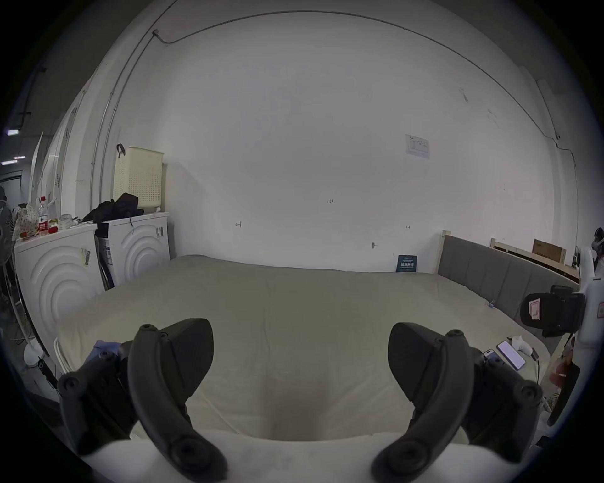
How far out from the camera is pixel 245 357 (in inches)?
16.27

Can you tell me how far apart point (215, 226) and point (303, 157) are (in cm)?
81.2

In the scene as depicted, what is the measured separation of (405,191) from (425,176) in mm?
234

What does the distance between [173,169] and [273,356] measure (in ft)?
5.09

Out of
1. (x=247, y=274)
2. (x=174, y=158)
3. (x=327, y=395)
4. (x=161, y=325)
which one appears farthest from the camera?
(x=174, y=158)

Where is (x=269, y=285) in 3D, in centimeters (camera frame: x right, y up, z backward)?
(-16.7, -22.2, -87.7)

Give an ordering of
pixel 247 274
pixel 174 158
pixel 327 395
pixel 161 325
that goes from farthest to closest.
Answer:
pixel 174 158, pixel 247 274, pixel 161 325, pixel 327 395

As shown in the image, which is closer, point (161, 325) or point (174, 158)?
point (161, 325)

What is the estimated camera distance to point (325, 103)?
1.03 m

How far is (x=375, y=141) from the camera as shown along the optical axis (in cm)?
107.5

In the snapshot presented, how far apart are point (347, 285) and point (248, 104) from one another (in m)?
1.44

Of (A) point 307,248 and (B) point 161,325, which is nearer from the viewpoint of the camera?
(B) point 161,325

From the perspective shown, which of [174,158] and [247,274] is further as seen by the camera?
[174,158]

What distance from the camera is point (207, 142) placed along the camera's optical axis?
1.11m

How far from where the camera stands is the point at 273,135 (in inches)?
43.05

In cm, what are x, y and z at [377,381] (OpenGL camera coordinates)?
(19.4, -35.9, -34.1)

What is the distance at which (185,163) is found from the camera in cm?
115.4

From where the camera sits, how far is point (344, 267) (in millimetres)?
1251

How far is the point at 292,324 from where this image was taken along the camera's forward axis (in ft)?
1.92

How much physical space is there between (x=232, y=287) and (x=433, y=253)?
1.46 m

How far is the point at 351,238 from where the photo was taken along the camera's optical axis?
3.982ft

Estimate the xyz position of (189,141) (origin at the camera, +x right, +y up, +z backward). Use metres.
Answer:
(-0.916, 0.825, -1.114)

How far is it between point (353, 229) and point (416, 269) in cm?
64.3
